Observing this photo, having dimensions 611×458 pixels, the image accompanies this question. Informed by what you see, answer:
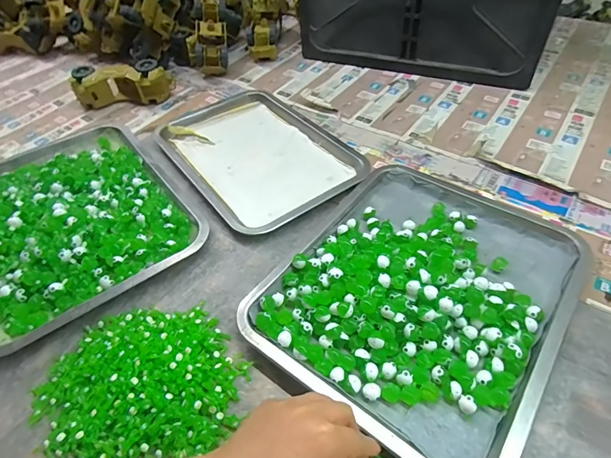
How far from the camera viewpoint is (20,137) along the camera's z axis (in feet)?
2.161

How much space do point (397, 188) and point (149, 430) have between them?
0.387 metres

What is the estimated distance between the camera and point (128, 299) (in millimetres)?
425

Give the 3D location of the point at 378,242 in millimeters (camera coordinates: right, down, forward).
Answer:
(81, 16, 431)

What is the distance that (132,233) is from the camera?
474 mm

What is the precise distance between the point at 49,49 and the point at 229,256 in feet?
2.576

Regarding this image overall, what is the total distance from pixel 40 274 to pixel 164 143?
254 millimetres

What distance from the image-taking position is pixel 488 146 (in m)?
0.573

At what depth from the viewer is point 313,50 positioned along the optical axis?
30.65 inches

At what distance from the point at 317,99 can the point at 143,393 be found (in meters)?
0.515

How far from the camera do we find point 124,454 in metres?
0.312

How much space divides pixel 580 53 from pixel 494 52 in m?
0.222

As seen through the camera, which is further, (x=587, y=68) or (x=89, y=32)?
(x=89, y=32)

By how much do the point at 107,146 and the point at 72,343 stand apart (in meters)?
0.333

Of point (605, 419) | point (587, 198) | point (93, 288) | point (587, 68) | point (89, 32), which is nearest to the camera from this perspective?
point (605, 419)

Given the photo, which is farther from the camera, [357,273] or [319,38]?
[319,38]

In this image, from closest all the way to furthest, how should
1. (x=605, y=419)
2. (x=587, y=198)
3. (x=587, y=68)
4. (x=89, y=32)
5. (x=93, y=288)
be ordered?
(x=605, y=419)
(x=93, y=288)
(x=587, y=198)
(x=587, y=68)
(x=89, y=32)

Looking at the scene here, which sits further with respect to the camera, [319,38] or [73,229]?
[319,38]

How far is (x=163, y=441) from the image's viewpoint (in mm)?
316

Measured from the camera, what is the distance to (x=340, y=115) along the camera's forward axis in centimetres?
64.5

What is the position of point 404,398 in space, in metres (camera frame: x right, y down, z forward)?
(0.083, 0.142, 0.327)

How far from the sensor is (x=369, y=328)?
1.175ft

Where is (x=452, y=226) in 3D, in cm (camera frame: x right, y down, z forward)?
(17.3, -0.3, 45.7)
